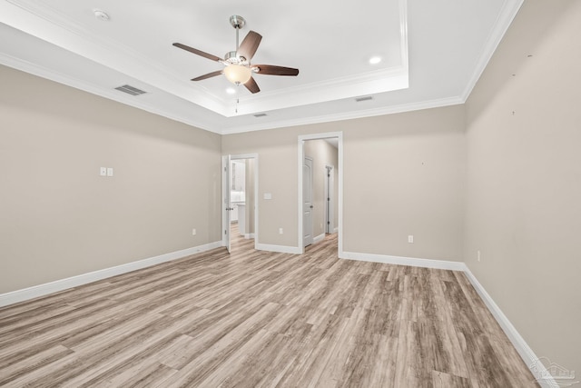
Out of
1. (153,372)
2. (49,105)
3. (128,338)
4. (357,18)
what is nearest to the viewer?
(153,372)

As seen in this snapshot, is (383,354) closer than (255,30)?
Yes

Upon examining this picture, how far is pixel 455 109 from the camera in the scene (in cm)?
421

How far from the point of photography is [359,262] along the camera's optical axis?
4.75 metres

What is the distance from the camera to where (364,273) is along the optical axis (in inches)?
161

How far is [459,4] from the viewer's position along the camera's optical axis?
86.1 inches

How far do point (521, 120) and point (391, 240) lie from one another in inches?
117

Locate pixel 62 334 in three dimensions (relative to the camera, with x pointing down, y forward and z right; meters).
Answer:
(1.32, 2.30, -2.14)

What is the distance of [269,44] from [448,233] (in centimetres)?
409

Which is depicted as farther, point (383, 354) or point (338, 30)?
point (338, 30)

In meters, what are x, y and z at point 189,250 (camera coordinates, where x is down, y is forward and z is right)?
(1.21, 5.29, -2.18)

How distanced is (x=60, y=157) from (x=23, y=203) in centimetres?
72

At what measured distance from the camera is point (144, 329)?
240 centimetres

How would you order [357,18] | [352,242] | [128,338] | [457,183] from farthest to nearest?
[352,242] > [457,183] > [357,18] > [128,338]

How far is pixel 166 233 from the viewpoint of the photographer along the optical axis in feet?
15.9

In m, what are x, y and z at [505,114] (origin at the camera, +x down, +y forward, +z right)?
(-0.78, 2.39, 2.09)

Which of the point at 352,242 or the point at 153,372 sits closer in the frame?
the point at 153,372

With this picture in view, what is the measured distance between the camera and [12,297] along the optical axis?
115 inches

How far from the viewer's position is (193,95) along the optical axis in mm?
4391

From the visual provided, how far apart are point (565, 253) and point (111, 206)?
16.9 ft

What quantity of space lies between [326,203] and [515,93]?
591cm

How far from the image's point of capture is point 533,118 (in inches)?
72.6

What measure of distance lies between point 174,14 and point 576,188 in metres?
3.64
